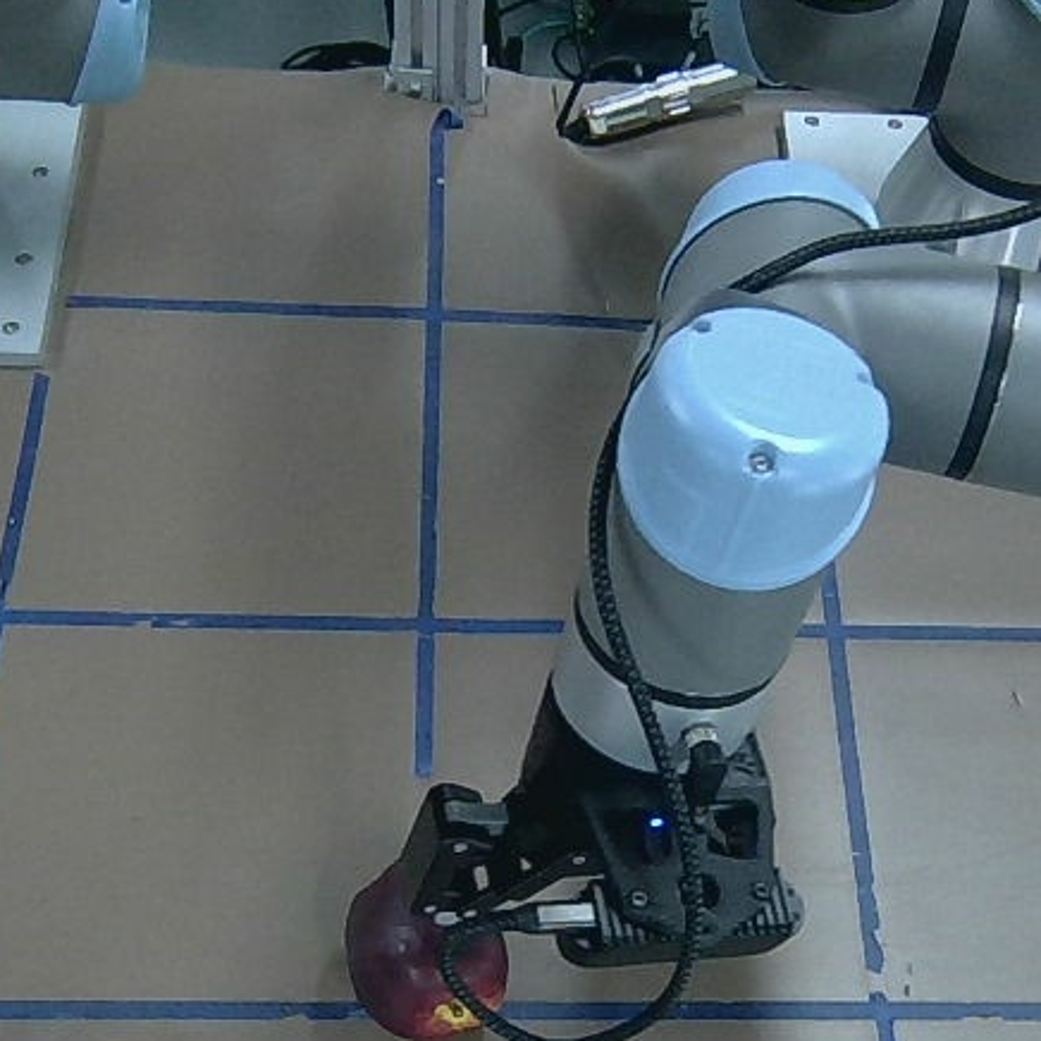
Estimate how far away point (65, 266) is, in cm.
109.5
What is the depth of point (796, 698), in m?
0.954
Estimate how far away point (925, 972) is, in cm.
87.4
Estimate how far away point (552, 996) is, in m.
0.861
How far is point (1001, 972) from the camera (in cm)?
88.0
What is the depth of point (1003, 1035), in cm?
86.2
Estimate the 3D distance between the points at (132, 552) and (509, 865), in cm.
42.2
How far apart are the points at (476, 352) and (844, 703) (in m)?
0.343
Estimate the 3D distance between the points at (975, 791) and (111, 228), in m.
0.676
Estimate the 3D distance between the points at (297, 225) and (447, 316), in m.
0.131
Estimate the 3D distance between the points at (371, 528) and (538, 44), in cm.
149.2
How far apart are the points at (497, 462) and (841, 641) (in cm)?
24.0
